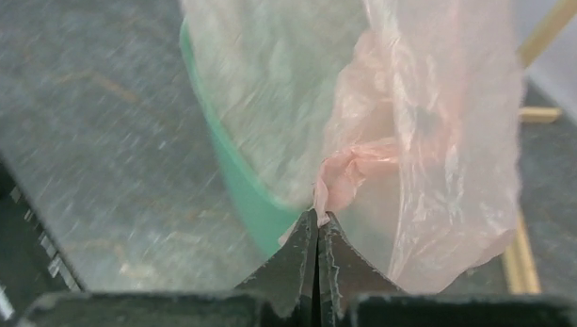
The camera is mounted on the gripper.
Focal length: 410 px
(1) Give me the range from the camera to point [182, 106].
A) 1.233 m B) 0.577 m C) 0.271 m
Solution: B
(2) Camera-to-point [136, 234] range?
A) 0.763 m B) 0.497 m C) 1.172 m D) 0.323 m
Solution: B
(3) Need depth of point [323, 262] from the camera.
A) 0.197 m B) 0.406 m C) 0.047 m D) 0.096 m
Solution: D
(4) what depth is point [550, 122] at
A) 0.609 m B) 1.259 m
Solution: A
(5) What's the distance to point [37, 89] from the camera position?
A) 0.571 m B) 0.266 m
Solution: A
